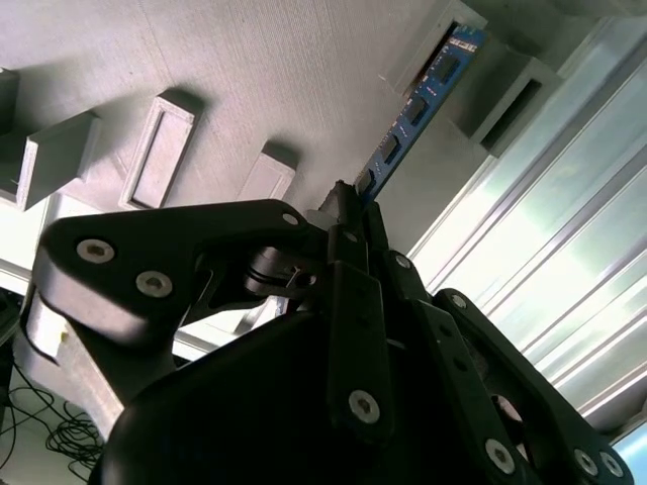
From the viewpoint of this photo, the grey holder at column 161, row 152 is 173 mm away.
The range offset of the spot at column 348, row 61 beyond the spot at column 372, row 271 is 37 mm.
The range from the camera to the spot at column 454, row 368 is 81 mm.
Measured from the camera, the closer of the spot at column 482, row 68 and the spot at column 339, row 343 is the spot at column 339, row 343.
